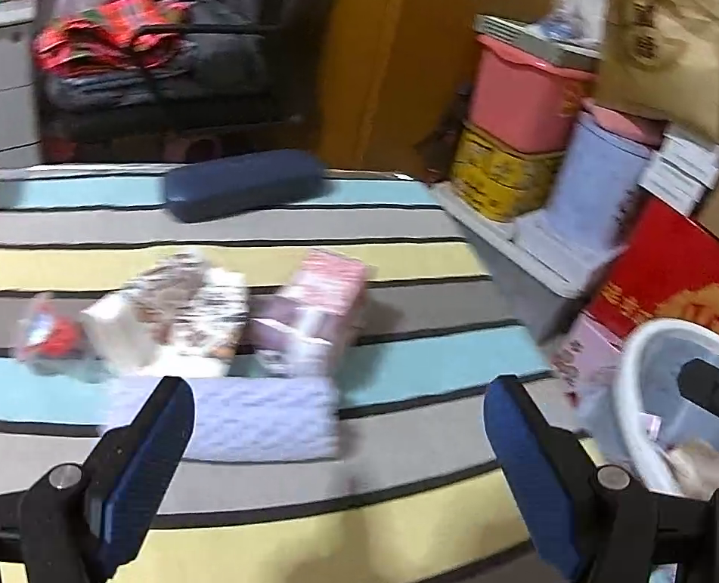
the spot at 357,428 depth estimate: 24.0 cm
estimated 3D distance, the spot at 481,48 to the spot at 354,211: 71.4 cm
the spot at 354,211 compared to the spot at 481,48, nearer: the spot at 354,211
